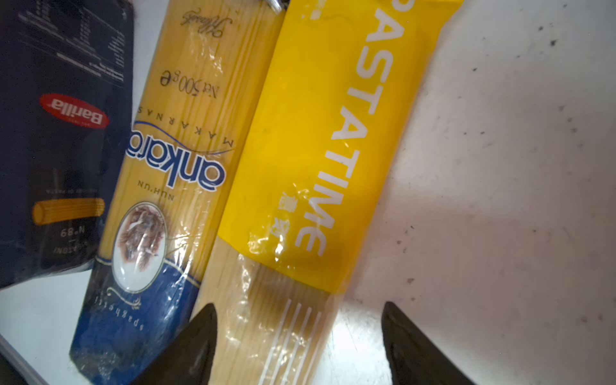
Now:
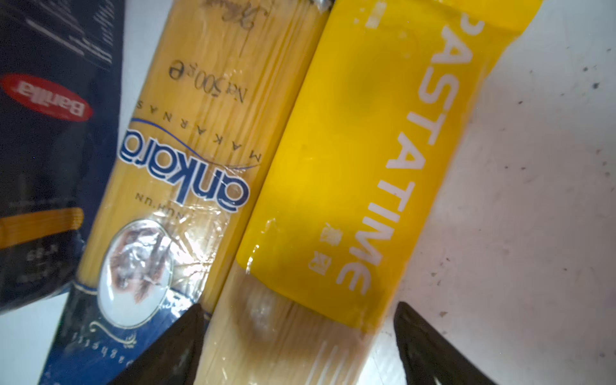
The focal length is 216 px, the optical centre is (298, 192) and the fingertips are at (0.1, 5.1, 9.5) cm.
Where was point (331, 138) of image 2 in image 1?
[286, 118]
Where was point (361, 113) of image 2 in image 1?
[308, 94]
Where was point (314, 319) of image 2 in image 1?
[280, 280]
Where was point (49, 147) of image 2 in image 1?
[75, 148]
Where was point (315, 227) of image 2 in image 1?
[274, 197]
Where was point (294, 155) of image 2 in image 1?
[258, 138]
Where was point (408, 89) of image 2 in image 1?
[348, 68]
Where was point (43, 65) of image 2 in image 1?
[69, 86]
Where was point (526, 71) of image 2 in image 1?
[478, 39]
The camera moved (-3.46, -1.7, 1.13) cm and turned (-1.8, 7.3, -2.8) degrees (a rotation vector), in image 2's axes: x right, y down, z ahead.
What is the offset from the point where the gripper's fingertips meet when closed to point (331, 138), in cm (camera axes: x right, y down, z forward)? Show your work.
Match in image 1: (286, 118)
Lens distortion: small
Corrected for the turn = (286, 118) rotated by (1.8, -7.3, 2.8) degrees = (262, 108)
Disparity in x = 262 - 331 = -69 px
Pixels from centre = 262 - 298 = -36 px
Depth = (focal length · move right - pixels from centre · move ahead) / disparity = (216 · (-3.46) - (-36) · 1.13) / (-69) = (-747.36 - (-40.68)) / (-69) = -706.68 / (-69) = 10.2 cm
Right of the camera ≈ 1.6 cm
Down from the camera ≈ -2.4 cm
From the fingertips = (right, down, depth) - fingertips = (1.6, -2.4, 10.2) - (0.1, 5.1, 9.5) = (1.5, -7.5, 0.7) cm
Is that point where the fingertips would close? no
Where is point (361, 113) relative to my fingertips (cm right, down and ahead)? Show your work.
Match in image 1: (308, 94)
Lens distortion: small
Corrected for the turn = (308, 94) rotated by (1.8, -7.3, 2.8) degrees = (285, 86)
Disparity in x = 285 - 361 = -76 px
Pixels from centre = 285 - 298 = -13 px
Depth = (focal length · move right - pixels from centre · move ahead) / disparity = (216 · (-3.46) - (-13) · 1.13) / (-76) = (-747.36 - (-14.69)) / (-76) = -732.67 / (-76) = 9.6 cm
Right of the camera ≈ 2.8 cm
Down from the camera ≈ -3.3 cm
From the fingertips = (right, down, depth) - fingertips = (2.8, -3.3, 9.6) - (0.1, 5.1, 9.5) = (2.7, -8.4, 0.1) cm
Is that point where the fingertips would close? no
